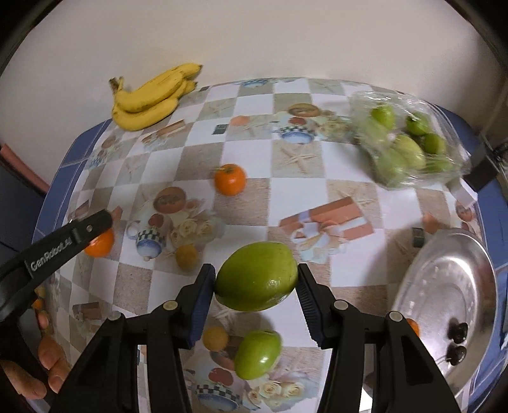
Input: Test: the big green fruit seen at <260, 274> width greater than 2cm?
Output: Yes
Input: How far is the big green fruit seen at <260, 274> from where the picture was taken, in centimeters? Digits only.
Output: 9.6
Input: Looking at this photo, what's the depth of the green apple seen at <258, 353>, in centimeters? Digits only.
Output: 12.9
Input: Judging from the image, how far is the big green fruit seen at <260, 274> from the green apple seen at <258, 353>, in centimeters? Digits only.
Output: 8.6
